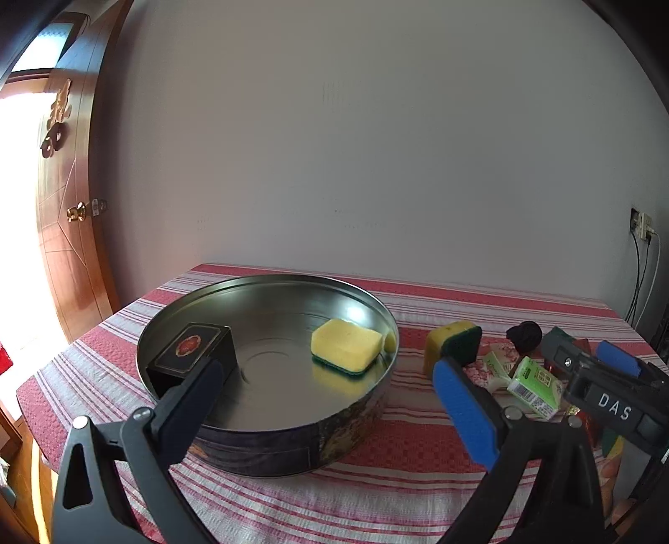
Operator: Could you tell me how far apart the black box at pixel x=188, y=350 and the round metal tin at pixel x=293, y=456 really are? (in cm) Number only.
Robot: 13.3
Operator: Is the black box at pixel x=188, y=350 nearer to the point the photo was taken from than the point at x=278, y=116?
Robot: Yes
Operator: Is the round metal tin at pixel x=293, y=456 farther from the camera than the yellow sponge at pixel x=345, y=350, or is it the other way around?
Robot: yellow sponge
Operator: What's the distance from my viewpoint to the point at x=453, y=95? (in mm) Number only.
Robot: 349
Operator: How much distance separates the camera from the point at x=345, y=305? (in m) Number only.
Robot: 0.322
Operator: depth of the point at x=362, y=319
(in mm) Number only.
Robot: 302
